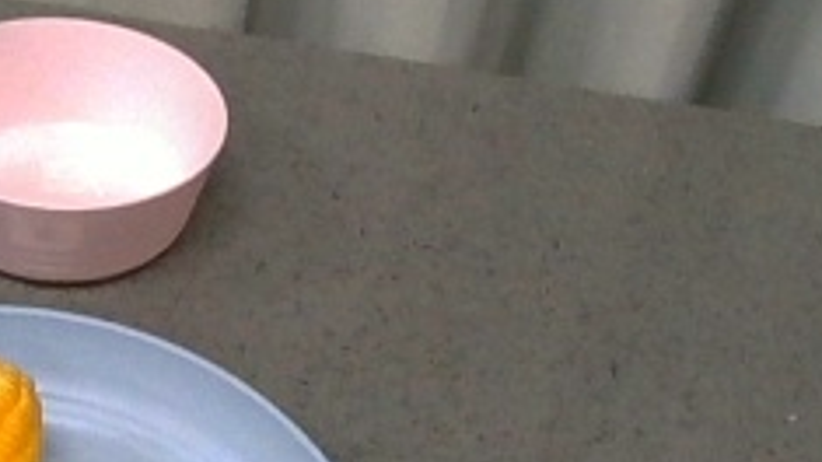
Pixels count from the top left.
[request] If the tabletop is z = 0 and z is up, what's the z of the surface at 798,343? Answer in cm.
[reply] It's 0.0 cm up.
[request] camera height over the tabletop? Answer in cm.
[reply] It's 33.3 cm up.
